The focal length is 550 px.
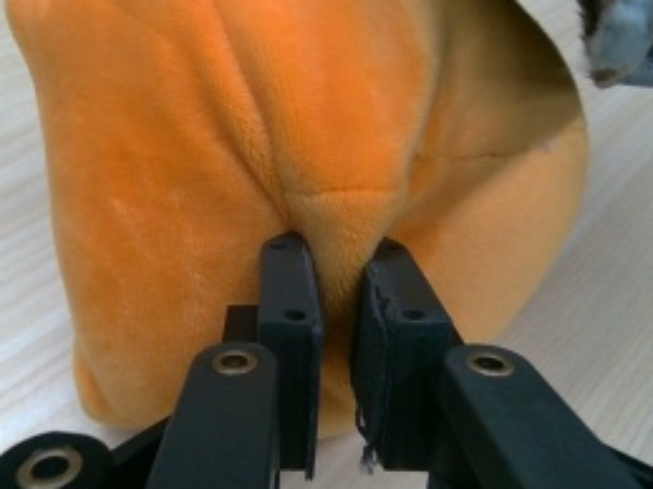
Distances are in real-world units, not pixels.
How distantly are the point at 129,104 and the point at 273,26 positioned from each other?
0.112ft

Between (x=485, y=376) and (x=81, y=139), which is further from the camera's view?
(x=81, y=139)

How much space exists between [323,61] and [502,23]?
3.5 centimetres

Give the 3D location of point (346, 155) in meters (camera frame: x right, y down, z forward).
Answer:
(0.003, -0.016, 0.097)

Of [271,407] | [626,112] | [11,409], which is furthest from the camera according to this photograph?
[626,112]

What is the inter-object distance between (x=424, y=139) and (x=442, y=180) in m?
0.010

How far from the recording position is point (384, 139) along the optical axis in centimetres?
10.3

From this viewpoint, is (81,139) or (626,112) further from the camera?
(626,112)

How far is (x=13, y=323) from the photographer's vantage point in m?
0.158

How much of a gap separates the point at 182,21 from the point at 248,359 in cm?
7.1

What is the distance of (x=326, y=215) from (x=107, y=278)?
0.045 metres

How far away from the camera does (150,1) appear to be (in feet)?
0.353

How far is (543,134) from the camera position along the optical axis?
13.2 cm

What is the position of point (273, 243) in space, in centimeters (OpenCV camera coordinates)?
(-1.0, 0.0, 9.7)

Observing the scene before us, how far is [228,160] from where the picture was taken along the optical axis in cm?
9.6

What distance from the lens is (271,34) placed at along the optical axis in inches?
4.17

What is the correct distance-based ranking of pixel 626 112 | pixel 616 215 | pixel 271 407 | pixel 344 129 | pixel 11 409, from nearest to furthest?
pixel 271 407 → pixel 344 129 → pixel 11 409 → pixel 616 215 → pixel 626 112

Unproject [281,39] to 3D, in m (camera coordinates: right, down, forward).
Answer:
(-0.009, -0.040, 0.106)

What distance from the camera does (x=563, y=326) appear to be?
19.2 centimetres

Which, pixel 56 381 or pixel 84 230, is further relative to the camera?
pixel 56 381

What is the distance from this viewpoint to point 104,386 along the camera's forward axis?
4.56 inches

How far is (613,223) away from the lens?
23.1 cm
